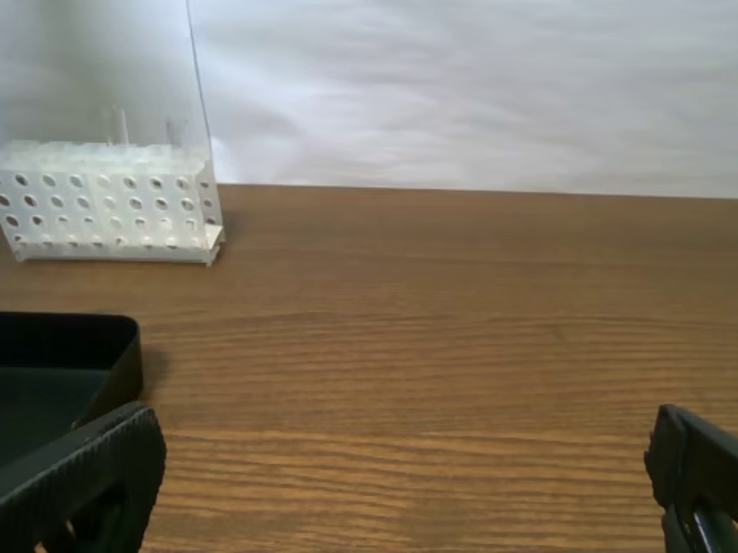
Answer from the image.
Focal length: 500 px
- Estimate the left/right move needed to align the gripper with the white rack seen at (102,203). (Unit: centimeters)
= left by 28.1
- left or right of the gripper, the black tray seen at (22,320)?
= left
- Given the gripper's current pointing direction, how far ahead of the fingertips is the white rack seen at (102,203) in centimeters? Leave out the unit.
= 30.9
